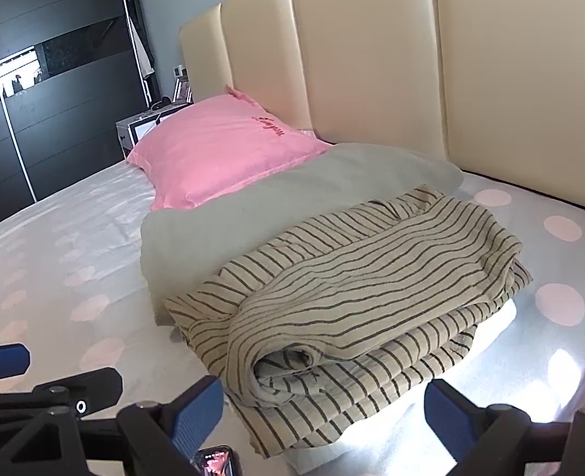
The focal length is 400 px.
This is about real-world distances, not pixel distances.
What is the direct line distance between point <207, 197> and point <248, 313>? A rough figure will do.
=> 557 mm
Point <93, 171> or point <207, 197>, which one's closer?
=> point <207, 197>
the depth at point <40, 306>? A rough figure will do.
=> 630 mm
Camera-to-point <248, 313> range? A rough figure will do.
=> 299 mm
is point <493, 58> more distant from the lens than point <10, 410>
True or false?
=> true
dist point <493, 58> to point <93, 171>? A rough figure will do.
=> 2188 mm
How far is point <40, 306> located from point <245, 118>? A rough figure will do.
=> 633 mm
